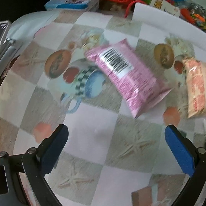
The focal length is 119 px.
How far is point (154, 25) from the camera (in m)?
0.228
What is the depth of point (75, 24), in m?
0.188
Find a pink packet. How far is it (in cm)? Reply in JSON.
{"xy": [126, 75], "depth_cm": 12.8}
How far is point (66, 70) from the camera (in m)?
0.158
